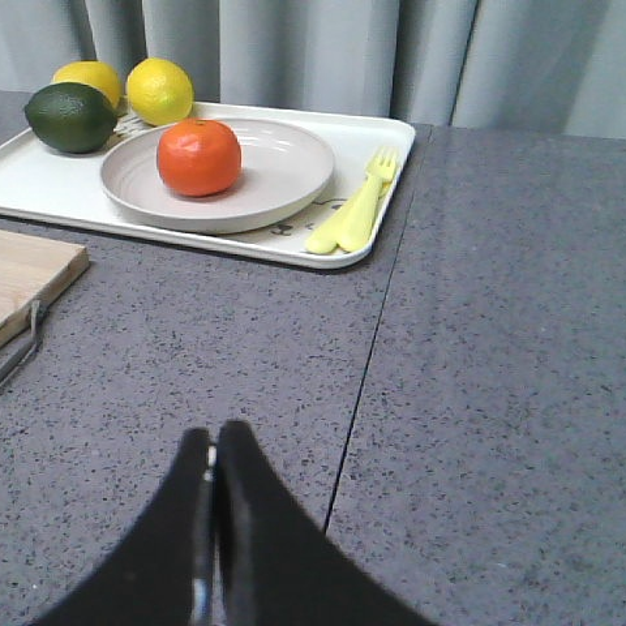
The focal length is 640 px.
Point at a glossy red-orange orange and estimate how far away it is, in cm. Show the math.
Position in the image: (197, 155)
Edge pixels: (157, 157), (240, 157)
Apparent size = 240 - 157 = 83 px
Real size ≈ 6.8 cm
Distance from the camera = focal length * real size / apparent size = 640 * 6.8 / 83 = 52.4 cm
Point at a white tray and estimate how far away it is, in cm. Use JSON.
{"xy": [29, 181], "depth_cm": 60.1}
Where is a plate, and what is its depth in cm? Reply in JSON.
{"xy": [287, 162], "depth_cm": 58.4}
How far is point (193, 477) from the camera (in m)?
0.09
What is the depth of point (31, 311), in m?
0.41
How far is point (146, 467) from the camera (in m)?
0.32
